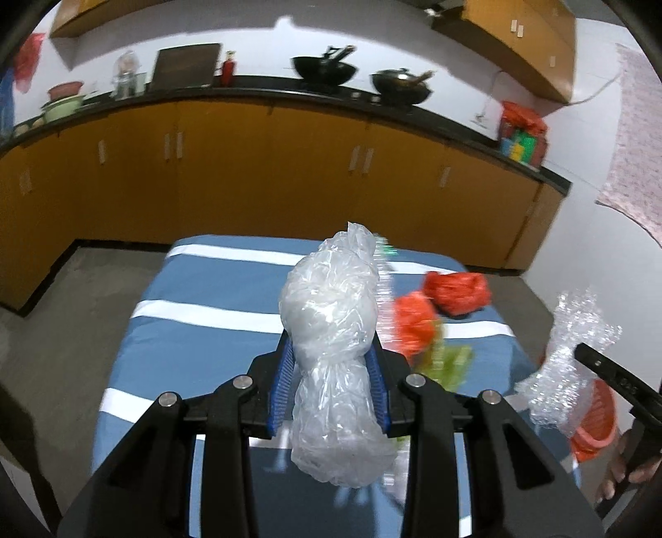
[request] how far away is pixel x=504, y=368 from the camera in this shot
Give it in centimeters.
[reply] It's 28.1 centimeters away.
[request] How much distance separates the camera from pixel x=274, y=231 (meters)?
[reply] Roughly 1.109 meters from the viewpoint.
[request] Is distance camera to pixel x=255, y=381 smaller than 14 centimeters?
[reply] yep
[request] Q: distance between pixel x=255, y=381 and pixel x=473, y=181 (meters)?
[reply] Best guess: 1.343 meters.
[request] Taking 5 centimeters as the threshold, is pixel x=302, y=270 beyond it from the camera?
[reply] yep
